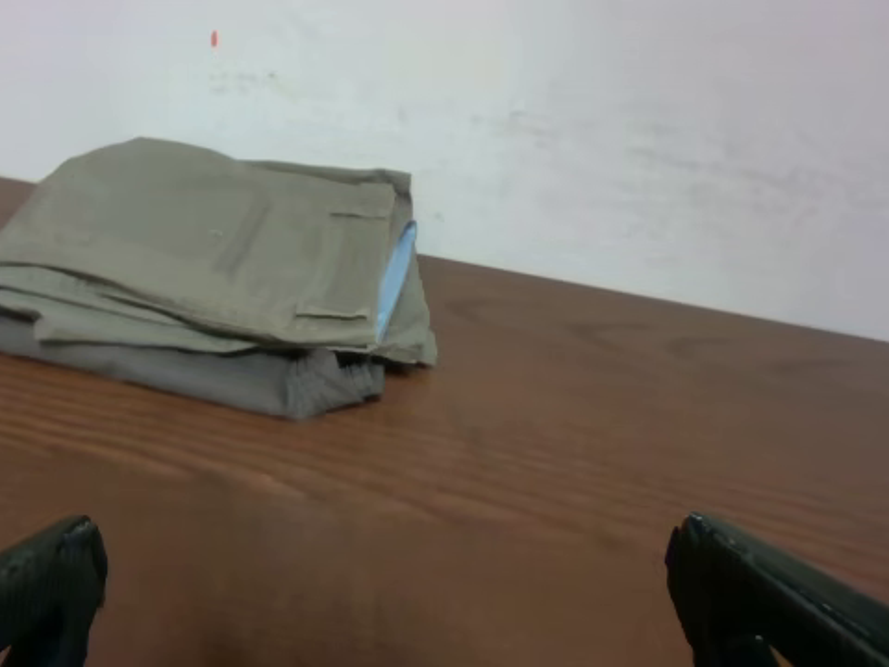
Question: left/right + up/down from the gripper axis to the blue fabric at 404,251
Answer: 0.012 metres to the right and 0.084 metres down

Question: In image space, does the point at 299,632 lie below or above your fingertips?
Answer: Below

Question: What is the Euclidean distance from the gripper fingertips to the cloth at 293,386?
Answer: Around 0.282 metres

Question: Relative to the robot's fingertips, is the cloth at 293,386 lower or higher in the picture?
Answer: Higher

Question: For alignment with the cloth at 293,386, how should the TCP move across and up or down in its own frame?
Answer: 0.059 metres to the left and 0.119 metres down

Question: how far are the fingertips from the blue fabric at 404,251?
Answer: Around 0.411 metres

